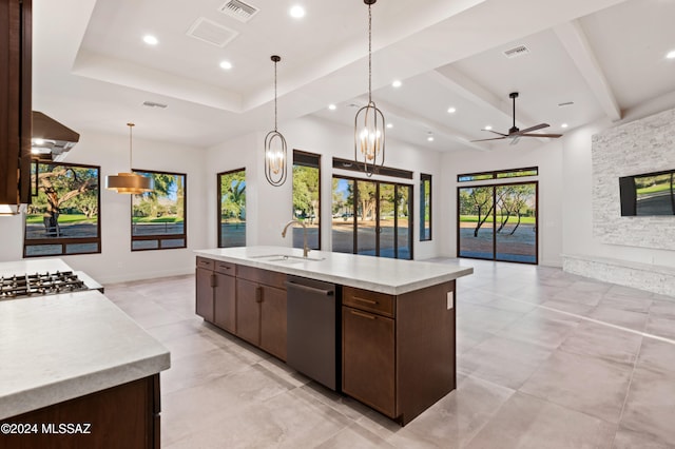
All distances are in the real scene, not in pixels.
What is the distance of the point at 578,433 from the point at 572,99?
19.8 ft

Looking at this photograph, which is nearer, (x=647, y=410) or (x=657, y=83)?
(x=647, y=410)

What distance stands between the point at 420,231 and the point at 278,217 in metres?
5.18

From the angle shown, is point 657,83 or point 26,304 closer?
point 26,304

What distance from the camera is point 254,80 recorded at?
491cm

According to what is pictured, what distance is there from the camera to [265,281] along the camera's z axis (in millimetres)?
3141

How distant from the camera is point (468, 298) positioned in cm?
548

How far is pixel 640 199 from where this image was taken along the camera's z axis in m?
6.40

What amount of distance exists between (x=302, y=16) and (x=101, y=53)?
8.15 ft

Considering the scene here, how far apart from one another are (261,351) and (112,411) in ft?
8.24

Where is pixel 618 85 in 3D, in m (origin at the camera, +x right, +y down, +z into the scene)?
(4.60, -2.27, 5.66)

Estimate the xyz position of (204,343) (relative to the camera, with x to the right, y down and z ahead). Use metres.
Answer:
(-1.39, 1.23, 3.59)

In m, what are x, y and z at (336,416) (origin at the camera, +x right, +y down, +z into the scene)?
(0.00, 1.26, 2.27)

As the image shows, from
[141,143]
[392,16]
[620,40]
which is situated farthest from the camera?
[141,143]

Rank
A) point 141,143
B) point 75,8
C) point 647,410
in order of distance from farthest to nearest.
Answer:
point 141,143 > point 75,8 > point 647,410

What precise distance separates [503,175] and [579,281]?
3960mm

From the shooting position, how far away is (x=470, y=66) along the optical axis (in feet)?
15.9

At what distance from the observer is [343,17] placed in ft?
11.2

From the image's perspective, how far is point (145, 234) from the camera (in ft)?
24.2

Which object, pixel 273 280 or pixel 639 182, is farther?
pixel 639 182

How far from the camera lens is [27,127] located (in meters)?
0.89

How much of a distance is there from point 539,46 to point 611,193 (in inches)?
177

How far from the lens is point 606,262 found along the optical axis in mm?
6789
